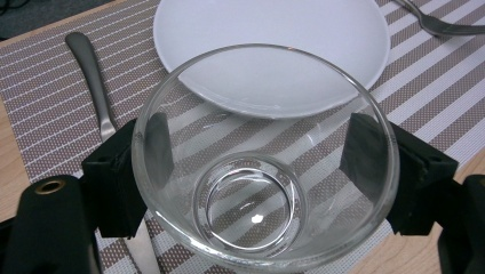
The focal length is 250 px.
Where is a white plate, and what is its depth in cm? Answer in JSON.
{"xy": [334, 29], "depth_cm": 22.4}
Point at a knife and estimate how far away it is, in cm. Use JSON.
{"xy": [138, 243], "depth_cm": 14.9}
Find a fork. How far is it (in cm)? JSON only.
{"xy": [438, 27], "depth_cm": 23.3}
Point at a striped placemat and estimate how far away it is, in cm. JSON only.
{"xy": [428, 88], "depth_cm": 20.5}
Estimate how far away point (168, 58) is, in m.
0.195
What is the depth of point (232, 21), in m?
0.232
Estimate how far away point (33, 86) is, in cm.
20.1
